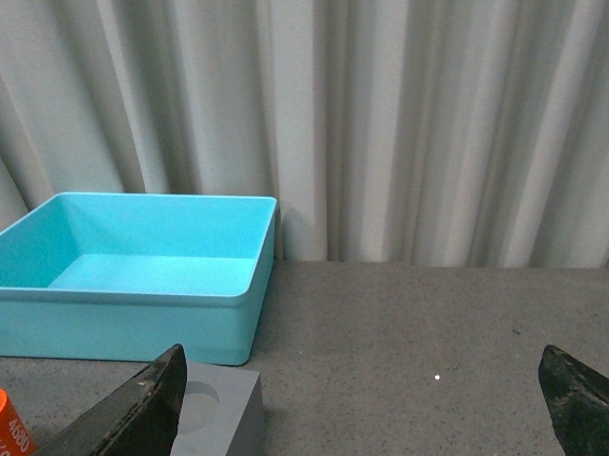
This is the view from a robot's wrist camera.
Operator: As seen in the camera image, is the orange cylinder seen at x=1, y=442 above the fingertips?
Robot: no
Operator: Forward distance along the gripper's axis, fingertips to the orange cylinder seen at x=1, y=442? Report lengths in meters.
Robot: around 0.12m
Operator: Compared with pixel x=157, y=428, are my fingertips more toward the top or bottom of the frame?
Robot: top
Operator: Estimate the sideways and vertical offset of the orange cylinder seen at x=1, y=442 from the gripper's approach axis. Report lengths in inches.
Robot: left by 9in, then down by 8in
